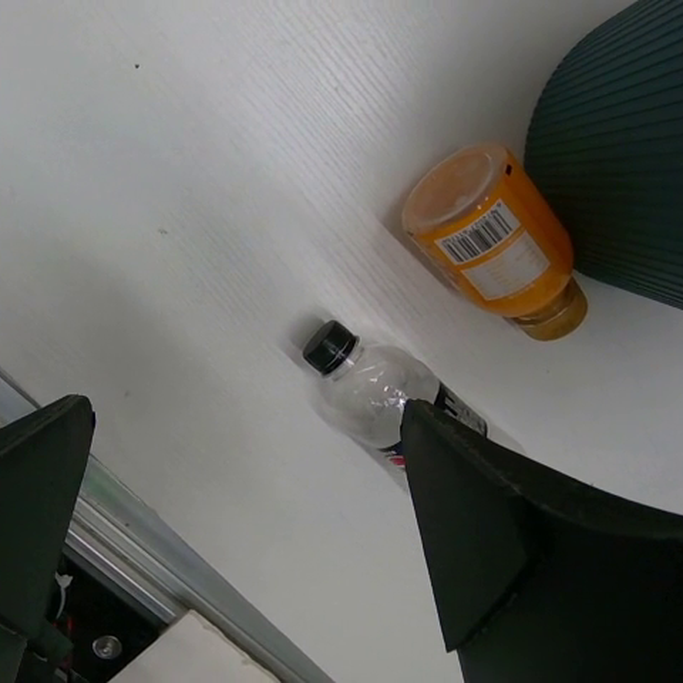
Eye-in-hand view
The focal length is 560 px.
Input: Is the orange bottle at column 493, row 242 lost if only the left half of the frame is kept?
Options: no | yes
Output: yes
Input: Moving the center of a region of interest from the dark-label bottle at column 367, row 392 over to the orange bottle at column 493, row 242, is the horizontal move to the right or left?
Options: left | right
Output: right
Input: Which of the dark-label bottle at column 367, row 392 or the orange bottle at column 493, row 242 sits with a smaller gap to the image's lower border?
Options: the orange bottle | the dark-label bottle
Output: the dark-label bottle
